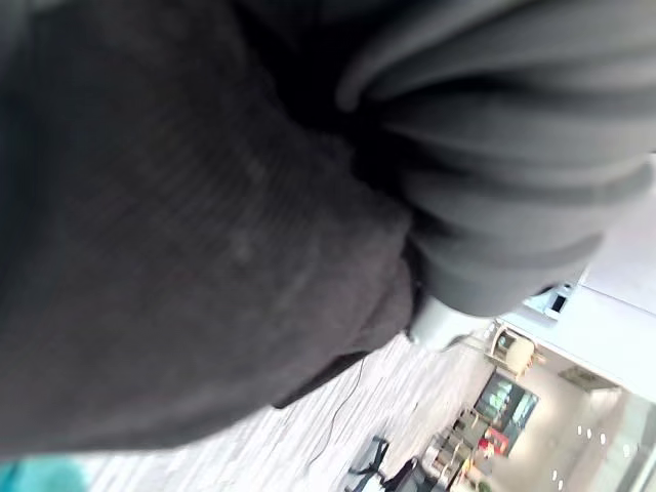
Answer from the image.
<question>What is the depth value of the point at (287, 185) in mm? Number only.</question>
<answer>64</answer>
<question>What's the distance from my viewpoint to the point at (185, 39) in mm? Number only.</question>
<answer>64</answer>
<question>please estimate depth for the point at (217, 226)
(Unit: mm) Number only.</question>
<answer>69</answer>
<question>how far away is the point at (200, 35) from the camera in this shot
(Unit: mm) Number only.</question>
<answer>68</answer>
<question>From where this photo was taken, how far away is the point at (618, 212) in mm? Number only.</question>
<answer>71</answer>
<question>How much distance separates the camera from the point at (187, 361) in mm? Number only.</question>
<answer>79</answer>
